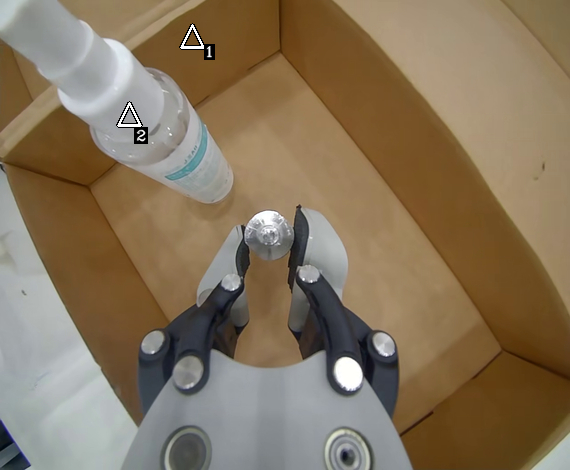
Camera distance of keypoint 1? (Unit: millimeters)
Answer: about 128 mm
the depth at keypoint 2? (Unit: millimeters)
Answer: about 66 mm
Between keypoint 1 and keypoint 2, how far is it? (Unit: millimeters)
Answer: about 105 mm
